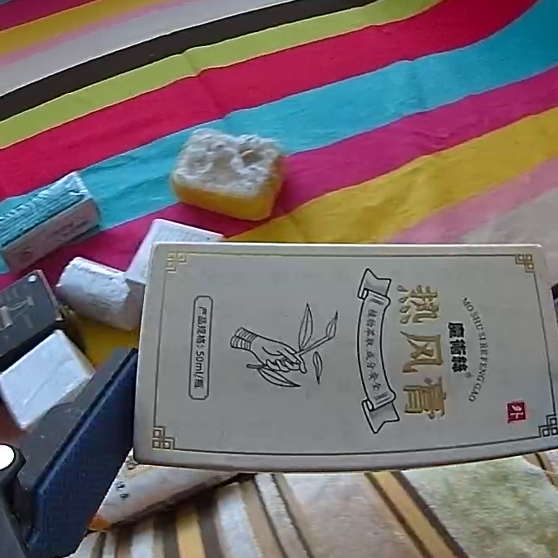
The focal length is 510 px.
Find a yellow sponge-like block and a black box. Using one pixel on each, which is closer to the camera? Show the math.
Yellow sponge-like block: pixel (224, 174), depth ≈ 29.4 cm
Black box: pixel (4, 327), depth ≈ 20.6 cm
Compare the depths: 20.6 < 29.4
Answer: black box
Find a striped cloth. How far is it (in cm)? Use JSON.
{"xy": [406, 15], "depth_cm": 48.6}
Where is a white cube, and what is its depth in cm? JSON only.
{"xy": [50, 371], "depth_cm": 19.5}
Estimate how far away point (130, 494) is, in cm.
17.6
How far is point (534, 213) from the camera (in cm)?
32.8
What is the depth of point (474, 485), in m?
0.176
